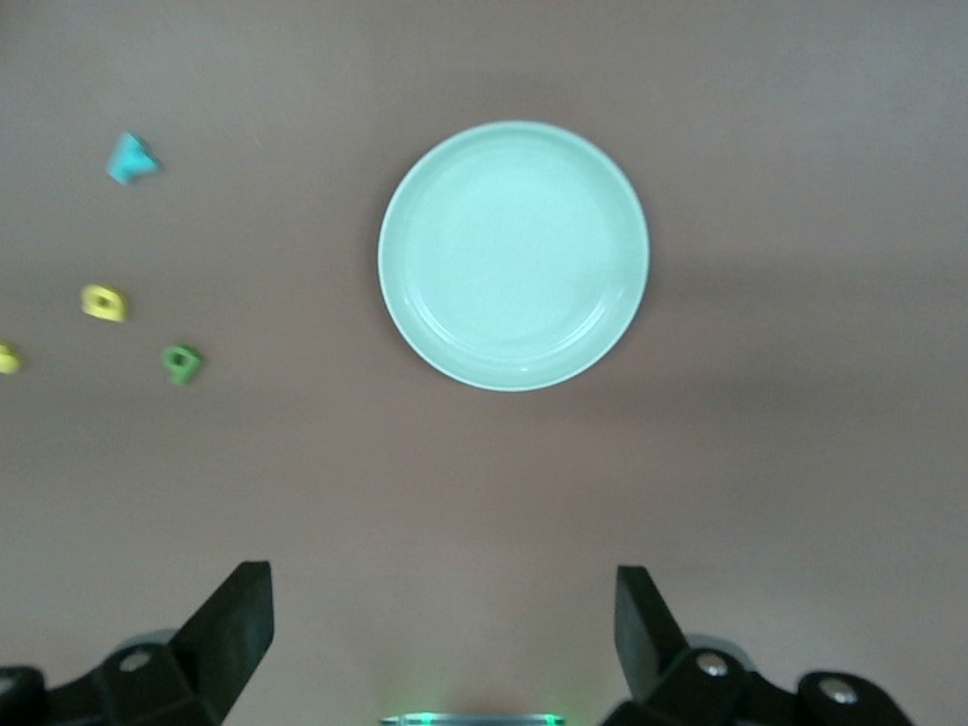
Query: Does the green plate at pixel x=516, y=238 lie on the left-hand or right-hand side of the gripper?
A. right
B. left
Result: A. right
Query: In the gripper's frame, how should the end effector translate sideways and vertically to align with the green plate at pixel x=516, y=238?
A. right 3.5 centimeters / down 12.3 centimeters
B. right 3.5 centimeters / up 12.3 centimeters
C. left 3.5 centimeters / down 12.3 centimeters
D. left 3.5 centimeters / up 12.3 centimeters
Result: B. right 3.5 centimeters / up 12.3 centimeters
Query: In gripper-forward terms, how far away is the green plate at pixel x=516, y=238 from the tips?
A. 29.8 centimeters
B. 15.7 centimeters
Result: A. 29.8 centimeters
